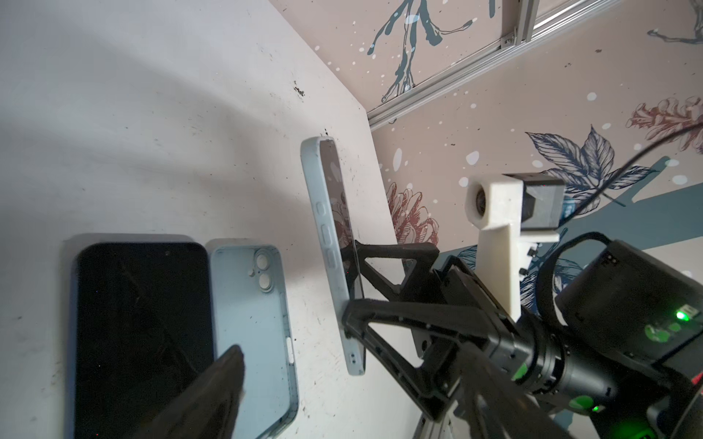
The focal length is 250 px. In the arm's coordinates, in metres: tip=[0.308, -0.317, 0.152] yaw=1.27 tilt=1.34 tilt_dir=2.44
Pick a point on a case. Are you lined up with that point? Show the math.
Case: pixel (327, 246)
Going straight down, the gripper lands at: (157, 380)
Gap right in the image ≈ 0.009 m
Gap up in the image ≈ 0.055 m
Image right, in the arm's axes = (cos(yaw), sin(yaw)) = (cos(1.27), sin(1.27)) = (0.296, 0.955)
Image up, in the arm's axes = (-sin(yaw), cos(yaw)) = (-0.955, 0.296)
Move = gap right × image right + gap up × image up = 0.009 × (0.296, 0.955) + 0.055 × (-0.955, 0.296) = (-0.050, 0.025) m
Target = tip + move = (0.308, -0.317) + (-0.050, 0.025) = (0.258, -0.292) m
Distance to move = √((-0.050)² + 0.025²) = 0.056 m
Lined up (within 0.02 m)? 0.056 ≥ 0.02, so no
